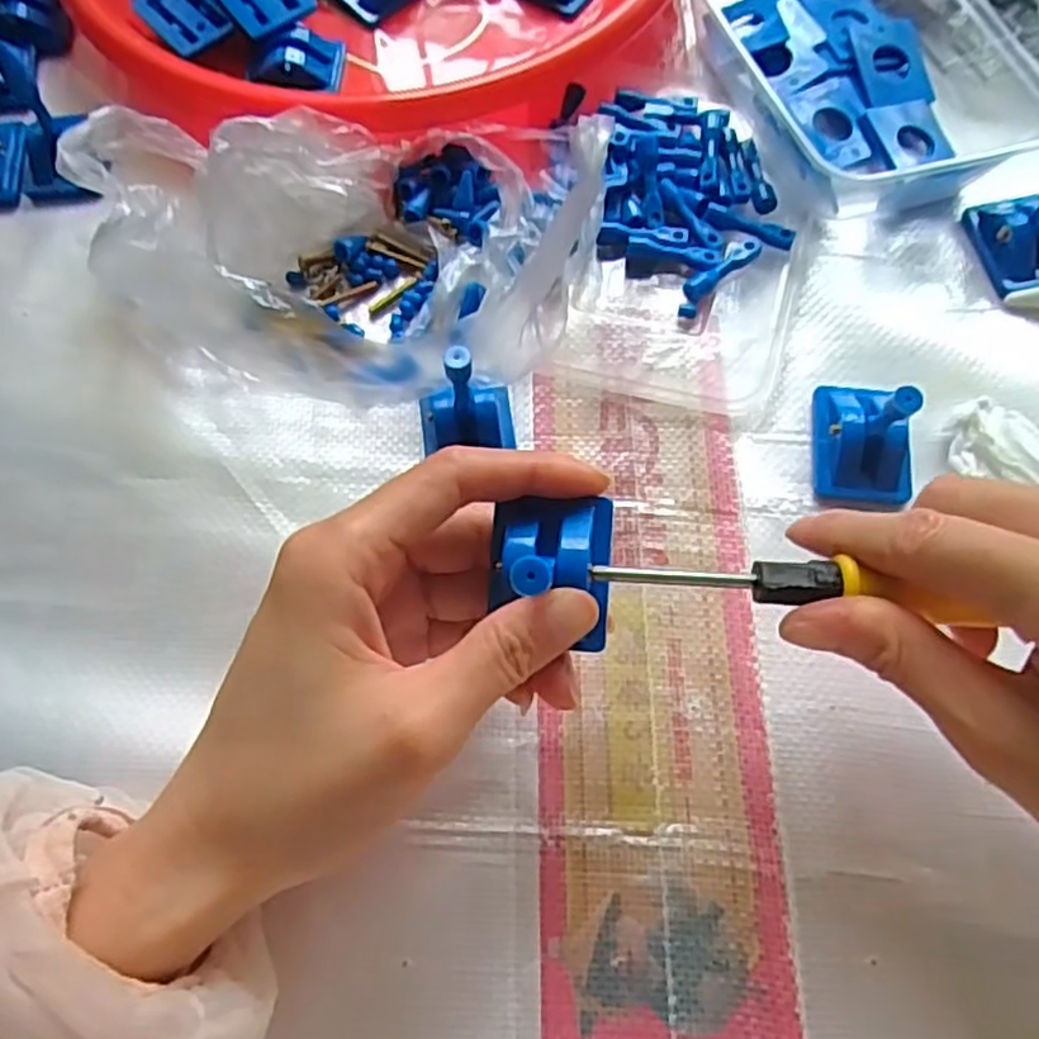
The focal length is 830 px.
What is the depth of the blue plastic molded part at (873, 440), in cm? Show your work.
Opposite edges: (868, 388), (868, 509)
Actual size ≈ 4.3 cm
Size in pixels = 509 − 388 = 121 px
Depth = focal length × actual size / size in pixels = 830 × 4.3 / 121 = 29.5 cm
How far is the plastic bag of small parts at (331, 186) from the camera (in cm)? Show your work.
Opposite edges: (56, 165), (603, 175)
Actual size ≈ 20.4 cm
Size in pixels = √((603 − 56)² + (175 − 165)²) = 547 px
Depth = focal length × actual size / size in pixels = 830 × 20.4 / 547 = 31.0 cm
